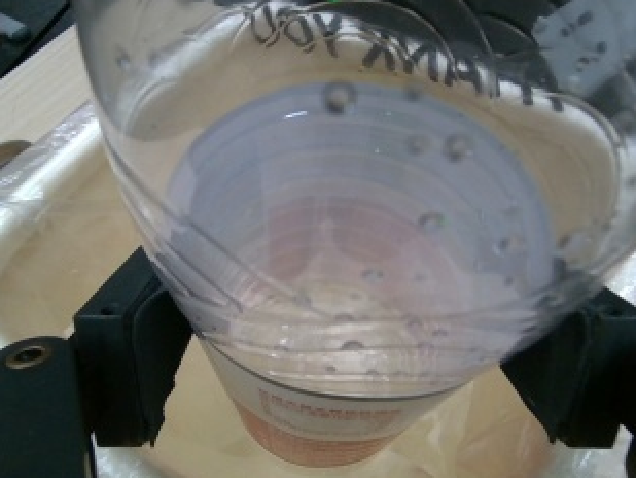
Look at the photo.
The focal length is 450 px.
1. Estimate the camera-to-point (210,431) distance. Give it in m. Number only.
0.226
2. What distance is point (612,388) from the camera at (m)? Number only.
0.074
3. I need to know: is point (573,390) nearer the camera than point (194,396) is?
Yes
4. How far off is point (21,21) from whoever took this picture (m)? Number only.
1.431
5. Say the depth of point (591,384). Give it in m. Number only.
0.074
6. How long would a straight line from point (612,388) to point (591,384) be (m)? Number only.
0.004
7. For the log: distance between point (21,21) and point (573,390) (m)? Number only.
1.854
